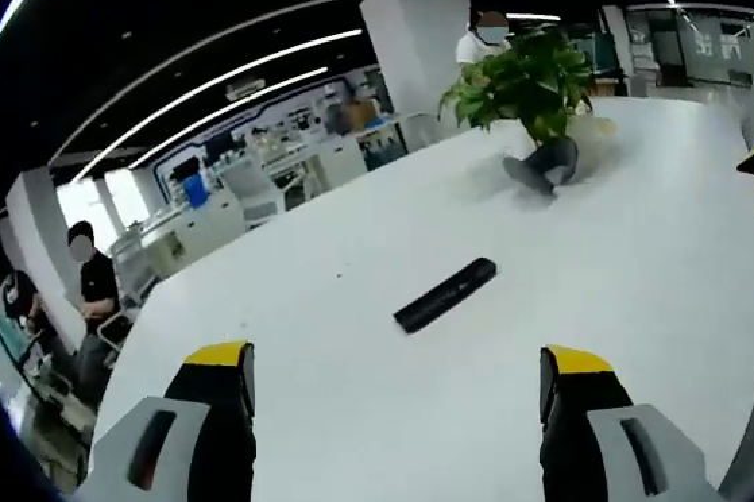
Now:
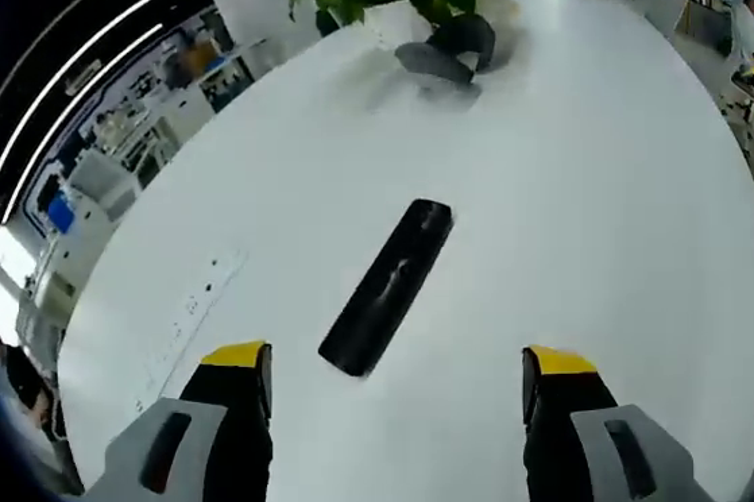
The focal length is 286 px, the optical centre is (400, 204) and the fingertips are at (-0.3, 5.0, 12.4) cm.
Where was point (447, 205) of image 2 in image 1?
[495, 265]
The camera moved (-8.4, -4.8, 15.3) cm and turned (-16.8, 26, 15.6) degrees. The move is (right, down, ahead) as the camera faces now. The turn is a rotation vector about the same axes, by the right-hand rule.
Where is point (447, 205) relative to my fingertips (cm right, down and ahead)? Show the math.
Same point in image 1: (495, 265)
Lens distortion: too large to triangulate
Depth ≈ 24.2 cm
Right of the camera = (x − centre x) × depth ÷ focal length = (447 − 400) × 24.2 ÷ 286 = 4.0 cm
Down from the camera = (y − centre y) × depth ÷ focal length = (205 − 204) × 24.2 ÷ 286 = 0.1 cm
Offset = (right, down, depth) − fingertips = (4.0, 0.1, 24.2) − (-0.3, 5.0, 12.4) = (4.3, -4.9, 11.8) cm
Between the fingers? no
